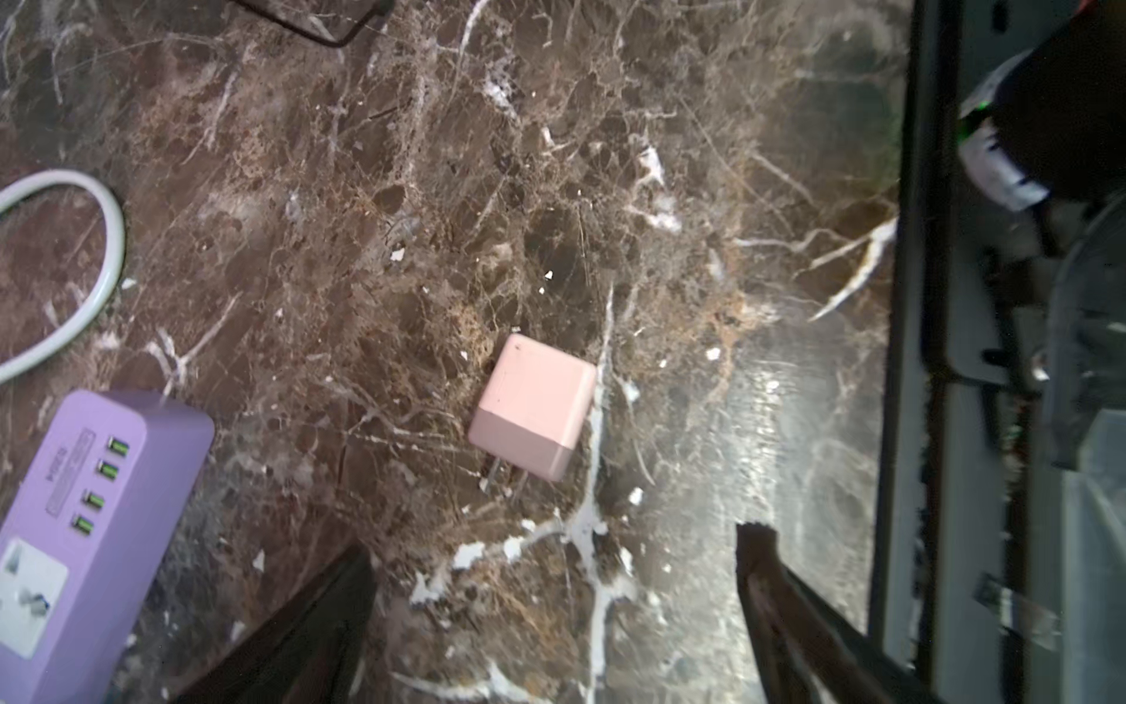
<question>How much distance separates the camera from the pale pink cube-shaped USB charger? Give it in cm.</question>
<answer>15.5 centimetres</answer>
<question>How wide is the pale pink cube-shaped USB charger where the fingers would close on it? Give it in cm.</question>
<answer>4.1 centimetres</answer>
